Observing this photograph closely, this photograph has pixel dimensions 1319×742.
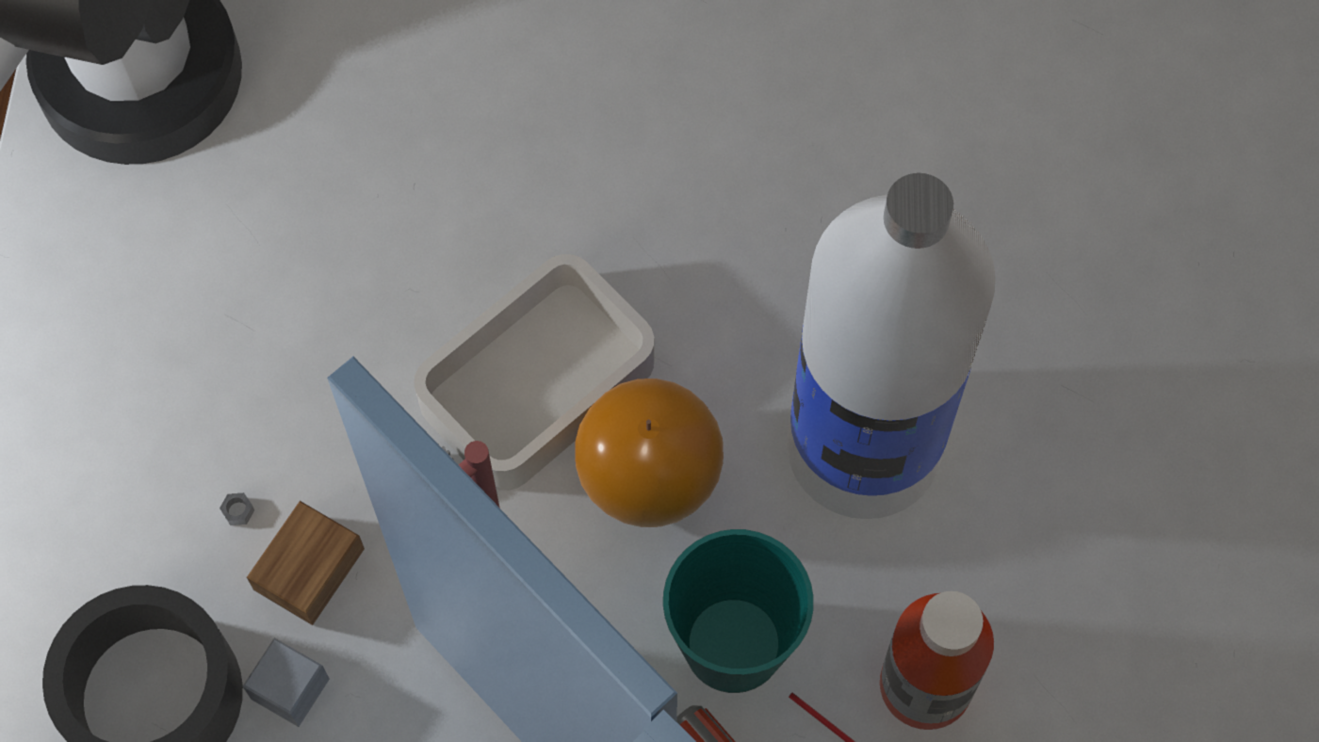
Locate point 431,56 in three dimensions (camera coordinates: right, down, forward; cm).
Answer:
(-14.0, -19.3, 142.1)

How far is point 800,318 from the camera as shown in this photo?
1.355 meters

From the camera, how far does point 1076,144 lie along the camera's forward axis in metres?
1.398

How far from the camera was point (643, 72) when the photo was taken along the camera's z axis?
141.7 cm

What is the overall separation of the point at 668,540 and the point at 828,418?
6.06 inches

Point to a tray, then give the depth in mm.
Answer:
(534, 367), 1340 mm

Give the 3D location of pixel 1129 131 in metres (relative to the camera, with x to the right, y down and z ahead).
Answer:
(0.283, -0.144, 1.401)

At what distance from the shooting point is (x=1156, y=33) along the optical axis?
1427 millimetres

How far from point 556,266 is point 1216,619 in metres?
0.419

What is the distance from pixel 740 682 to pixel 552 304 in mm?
264

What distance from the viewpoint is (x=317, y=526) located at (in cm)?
127.9

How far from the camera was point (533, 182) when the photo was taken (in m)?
1.389

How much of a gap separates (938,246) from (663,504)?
269 mm

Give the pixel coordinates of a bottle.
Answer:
[887,347]

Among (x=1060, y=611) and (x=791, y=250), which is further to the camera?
(x=791, y=250)

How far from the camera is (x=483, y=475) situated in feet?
3.486

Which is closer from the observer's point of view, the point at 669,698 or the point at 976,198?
the point at 669,698

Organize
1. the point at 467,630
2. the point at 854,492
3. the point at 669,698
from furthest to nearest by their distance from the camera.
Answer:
the point at 854,492 > the point at 467,630 > the point at 669,698

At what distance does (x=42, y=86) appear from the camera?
1374 mm
